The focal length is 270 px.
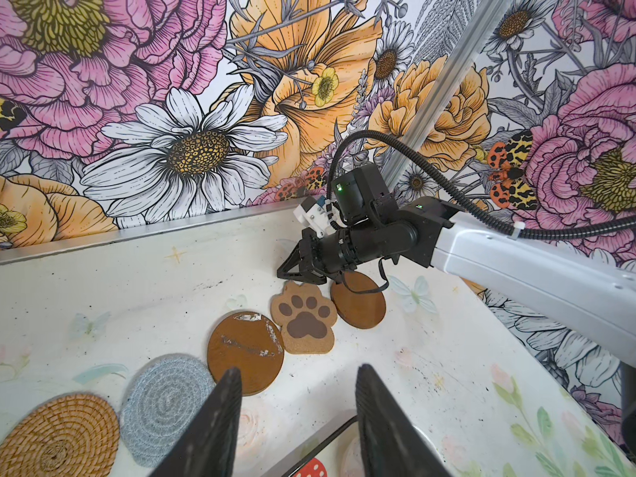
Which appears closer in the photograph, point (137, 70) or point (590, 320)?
point (590, 320)

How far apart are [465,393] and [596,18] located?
0.63 m

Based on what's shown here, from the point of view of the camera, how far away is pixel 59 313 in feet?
1.11

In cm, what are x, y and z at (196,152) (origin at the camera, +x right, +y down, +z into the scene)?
(-20.9, -13.9, 44.2)

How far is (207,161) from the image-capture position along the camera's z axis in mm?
466

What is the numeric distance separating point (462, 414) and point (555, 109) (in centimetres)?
54.9

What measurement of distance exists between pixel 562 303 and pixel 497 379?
13.05 inches

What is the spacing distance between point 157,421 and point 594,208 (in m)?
0.77

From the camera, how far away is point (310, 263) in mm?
401

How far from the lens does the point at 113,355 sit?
33.3 centimetres

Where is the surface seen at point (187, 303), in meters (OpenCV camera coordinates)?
(-0.205, 0.094, 0.408)

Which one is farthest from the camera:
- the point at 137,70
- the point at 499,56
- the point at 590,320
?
the point at 499,56

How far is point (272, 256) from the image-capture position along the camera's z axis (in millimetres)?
522

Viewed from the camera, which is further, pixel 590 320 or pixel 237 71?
pixel 237 71

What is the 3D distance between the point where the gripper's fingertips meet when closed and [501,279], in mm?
278

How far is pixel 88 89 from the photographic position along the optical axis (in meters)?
0.30

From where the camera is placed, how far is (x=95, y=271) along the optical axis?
0.39 m

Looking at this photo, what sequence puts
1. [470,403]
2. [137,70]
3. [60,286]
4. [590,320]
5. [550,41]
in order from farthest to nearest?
[550,41] → [470,403] → [60,286] → [137,70] → [590,320]

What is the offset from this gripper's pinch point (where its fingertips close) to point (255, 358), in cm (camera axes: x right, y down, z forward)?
(-8.4, 11.2, 28.8)

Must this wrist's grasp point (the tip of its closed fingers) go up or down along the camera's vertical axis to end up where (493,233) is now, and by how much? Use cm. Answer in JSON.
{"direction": "up", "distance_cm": 5.4}

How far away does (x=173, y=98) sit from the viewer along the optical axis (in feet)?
1.19

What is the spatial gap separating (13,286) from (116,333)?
0.15m

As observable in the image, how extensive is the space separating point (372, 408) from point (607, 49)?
0.70 meters

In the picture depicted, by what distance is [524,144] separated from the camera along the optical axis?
0.59m

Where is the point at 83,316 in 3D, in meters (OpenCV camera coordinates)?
(-0.320, 0.100, 0.347)

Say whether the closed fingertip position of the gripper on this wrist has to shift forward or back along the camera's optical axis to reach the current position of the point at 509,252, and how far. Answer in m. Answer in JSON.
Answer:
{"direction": "forward", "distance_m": 0.185}
